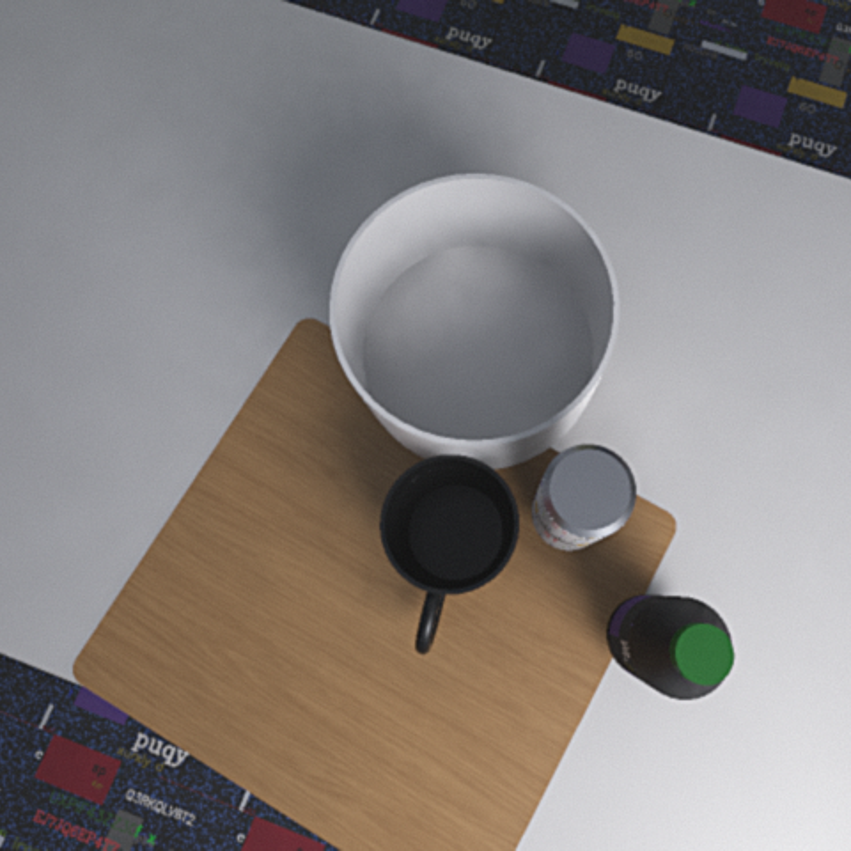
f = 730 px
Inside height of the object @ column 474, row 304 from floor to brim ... 3.7 in
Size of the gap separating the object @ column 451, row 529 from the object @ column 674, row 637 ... 3.2 in
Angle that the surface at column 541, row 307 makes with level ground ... 0°
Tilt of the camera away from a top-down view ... 14°
